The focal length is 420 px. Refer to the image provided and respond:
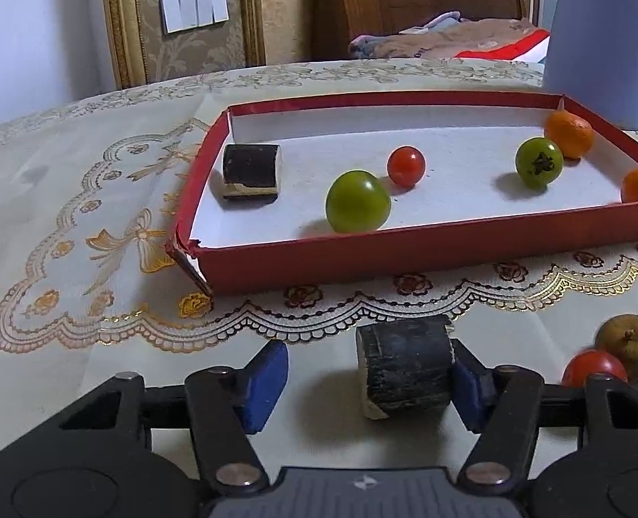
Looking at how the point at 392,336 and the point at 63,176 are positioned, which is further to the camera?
the point at 63,176

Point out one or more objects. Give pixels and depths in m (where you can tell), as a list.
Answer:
- red tray (425, 256): 0.199 m
- dark cylindrical chunk (404, 369): 0.127 m
- red cherry tomato (592, 367)
- tall blue kettle (606, 28): 0.334 m

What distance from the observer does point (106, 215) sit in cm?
27.8

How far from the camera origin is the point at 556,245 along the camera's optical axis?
20.8 cm

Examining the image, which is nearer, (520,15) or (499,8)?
(499,8)

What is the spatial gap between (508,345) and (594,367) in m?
0.045

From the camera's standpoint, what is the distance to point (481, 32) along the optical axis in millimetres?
1328

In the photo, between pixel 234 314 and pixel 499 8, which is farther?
pixel 499 8

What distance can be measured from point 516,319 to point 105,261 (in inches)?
8.99

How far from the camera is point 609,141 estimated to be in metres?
0.292

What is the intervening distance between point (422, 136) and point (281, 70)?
31.6cm

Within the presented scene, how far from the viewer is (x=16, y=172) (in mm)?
370

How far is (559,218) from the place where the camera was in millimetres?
192

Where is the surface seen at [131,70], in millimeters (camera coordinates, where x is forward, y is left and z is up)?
(776, 404, 389)

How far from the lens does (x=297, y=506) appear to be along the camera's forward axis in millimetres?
55

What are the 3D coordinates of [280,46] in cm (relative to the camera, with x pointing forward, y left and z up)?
(110.8, 12.1, 60.1)

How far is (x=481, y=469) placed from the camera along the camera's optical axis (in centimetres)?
6.0

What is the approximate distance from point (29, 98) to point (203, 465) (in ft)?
3.122
